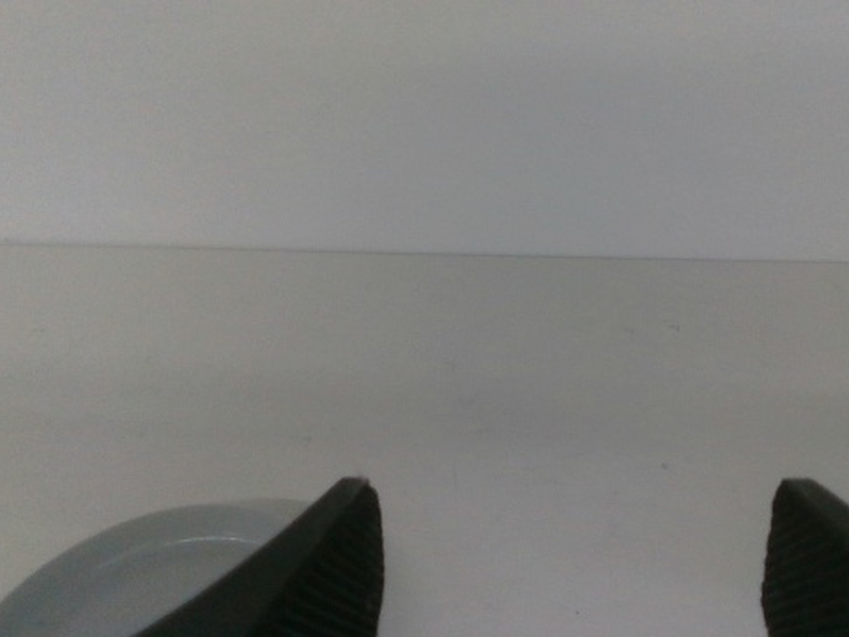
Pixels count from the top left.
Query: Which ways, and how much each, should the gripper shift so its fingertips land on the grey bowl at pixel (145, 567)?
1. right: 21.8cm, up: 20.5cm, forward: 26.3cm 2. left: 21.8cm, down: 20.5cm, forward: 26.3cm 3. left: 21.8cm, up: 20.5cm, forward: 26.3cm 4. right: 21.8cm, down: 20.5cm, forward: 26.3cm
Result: 2
